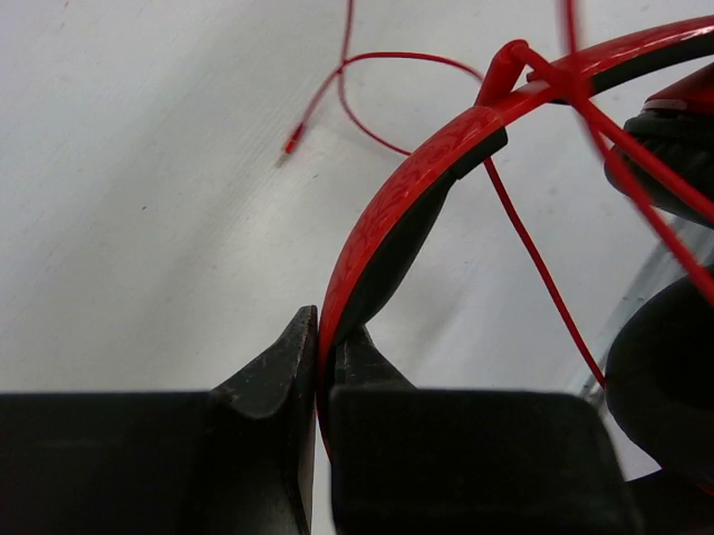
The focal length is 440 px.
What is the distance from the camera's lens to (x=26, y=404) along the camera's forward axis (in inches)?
1.37

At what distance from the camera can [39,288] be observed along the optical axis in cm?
30.6

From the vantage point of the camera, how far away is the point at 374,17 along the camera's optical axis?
34.0cm

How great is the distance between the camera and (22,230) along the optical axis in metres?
0.30

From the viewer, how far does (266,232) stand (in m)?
0.33

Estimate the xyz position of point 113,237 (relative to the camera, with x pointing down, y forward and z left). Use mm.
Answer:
(-24, 313, 170)

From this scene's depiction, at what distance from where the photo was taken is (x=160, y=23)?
31.6 centimetres

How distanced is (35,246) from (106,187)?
0.210 ft

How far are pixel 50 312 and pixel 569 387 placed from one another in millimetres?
410

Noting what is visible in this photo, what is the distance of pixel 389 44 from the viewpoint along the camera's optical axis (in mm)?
342

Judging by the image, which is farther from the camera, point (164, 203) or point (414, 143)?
point (414, 143)

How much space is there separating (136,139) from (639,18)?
428mm

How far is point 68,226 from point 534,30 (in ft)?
1.30

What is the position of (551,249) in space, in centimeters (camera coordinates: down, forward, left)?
(-1.9, 36.5, -17.0)

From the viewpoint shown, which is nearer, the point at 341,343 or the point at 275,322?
the point at 341,343

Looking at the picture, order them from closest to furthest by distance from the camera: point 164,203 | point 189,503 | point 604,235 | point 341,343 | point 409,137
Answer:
point 189,503, point 341,343, point 164,203, point 409,137, point 604,235

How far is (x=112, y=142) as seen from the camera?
312mm

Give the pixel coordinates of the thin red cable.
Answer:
[536, 262]

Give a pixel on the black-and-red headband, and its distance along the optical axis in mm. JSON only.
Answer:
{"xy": [391, 223], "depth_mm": 103}
